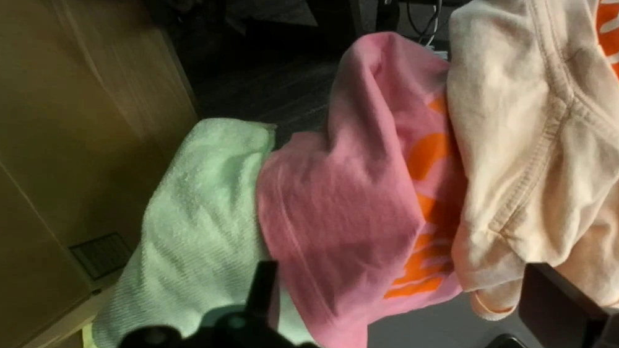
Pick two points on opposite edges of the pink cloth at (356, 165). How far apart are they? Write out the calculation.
Actual size ~ 16.1 cm
Opposite edges: (341, 62), (380, 318)
Size in pixels = sqrt((380 - 341)**2 + (318 - 62)**2) = 259 px
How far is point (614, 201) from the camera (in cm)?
21.7
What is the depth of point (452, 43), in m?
0.24
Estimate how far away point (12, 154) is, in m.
0.41
